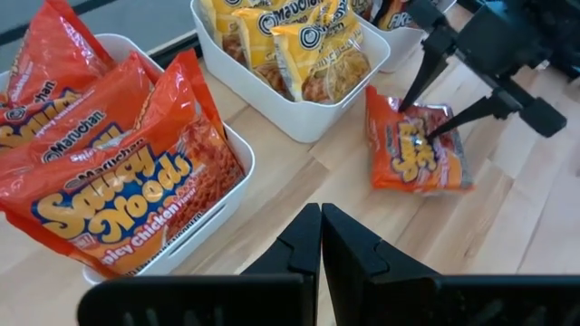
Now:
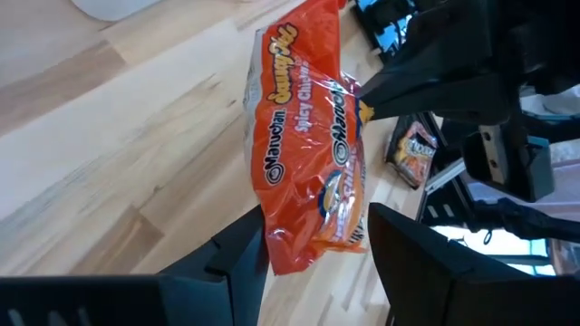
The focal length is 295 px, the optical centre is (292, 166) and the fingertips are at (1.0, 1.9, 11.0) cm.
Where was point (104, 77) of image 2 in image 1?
[316, 185]
